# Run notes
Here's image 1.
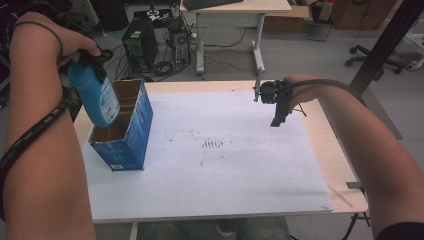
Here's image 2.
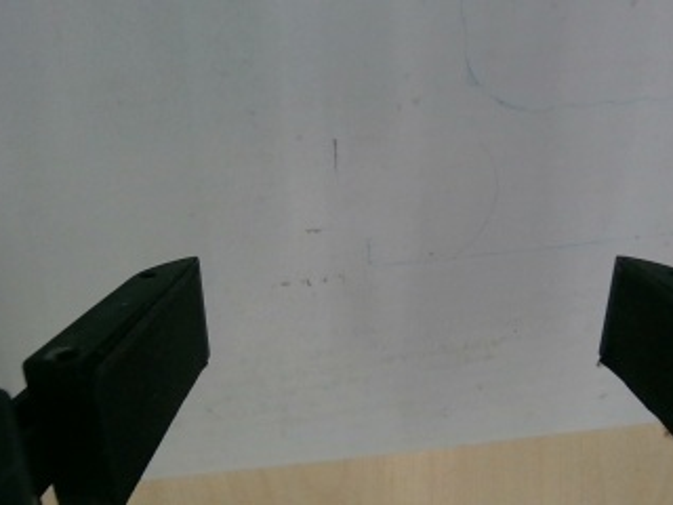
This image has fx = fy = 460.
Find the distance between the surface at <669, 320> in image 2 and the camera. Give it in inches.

2.9 inches

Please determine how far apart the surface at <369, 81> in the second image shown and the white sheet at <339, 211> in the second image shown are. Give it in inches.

2.5 inches

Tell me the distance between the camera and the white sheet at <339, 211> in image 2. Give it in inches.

9.0 inches

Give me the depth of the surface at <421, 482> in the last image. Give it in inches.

11.5 inches

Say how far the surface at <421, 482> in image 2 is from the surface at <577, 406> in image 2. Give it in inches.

4.3 inches

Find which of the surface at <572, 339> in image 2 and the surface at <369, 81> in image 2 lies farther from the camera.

the surface at <572, 339> in image 2

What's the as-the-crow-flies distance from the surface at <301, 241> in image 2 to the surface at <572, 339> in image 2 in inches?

6.5 inches

